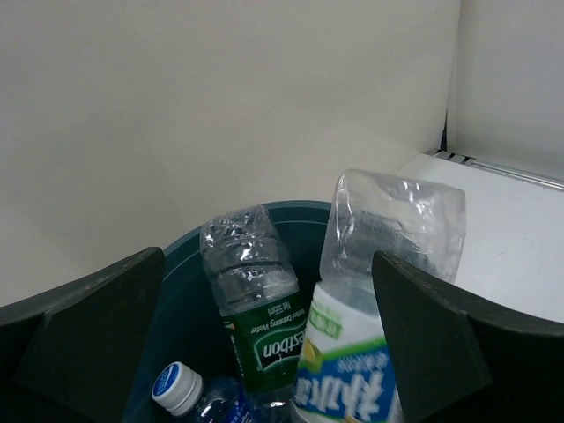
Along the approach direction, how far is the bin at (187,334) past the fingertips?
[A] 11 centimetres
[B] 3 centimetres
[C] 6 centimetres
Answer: B
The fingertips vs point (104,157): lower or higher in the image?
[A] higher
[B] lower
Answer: B
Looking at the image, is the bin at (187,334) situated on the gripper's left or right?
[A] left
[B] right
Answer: A
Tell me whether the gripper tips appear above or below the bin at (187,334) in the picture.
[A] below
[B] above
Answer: B
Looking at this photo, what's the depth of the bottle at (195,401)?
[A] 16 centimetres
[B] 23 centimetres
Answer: B
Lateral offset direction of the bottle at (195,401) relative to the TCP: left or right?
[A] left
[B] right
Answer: A
